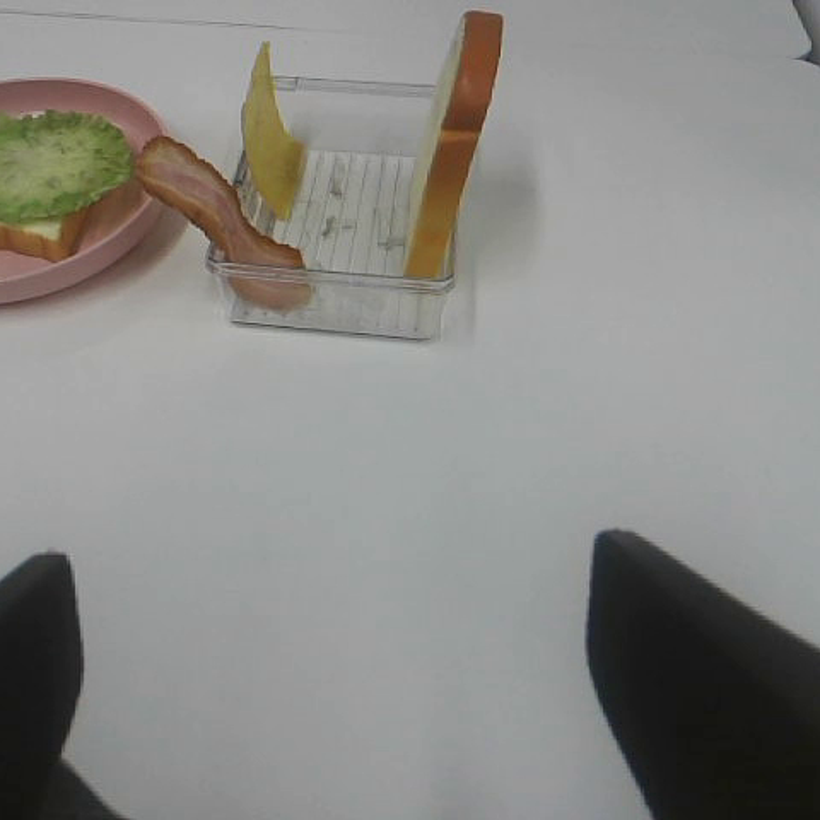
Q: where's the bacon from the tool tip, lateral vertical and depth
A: 69 mm to the left, 12 mm up and 356 mm forward
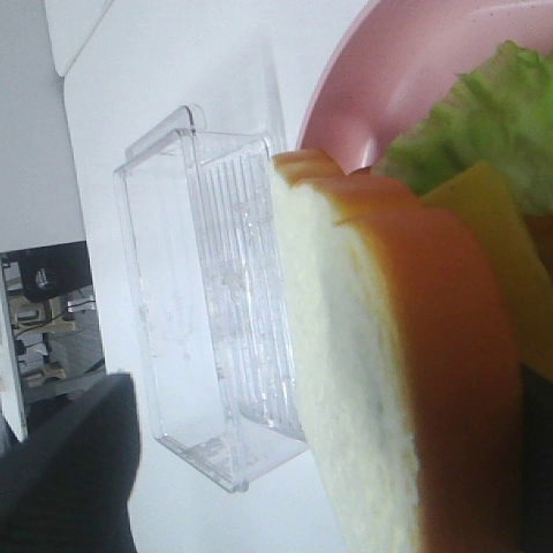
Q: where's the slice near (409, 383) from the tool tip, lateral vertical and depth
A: 18 mm to the right, 20 mm up and 23 mm back
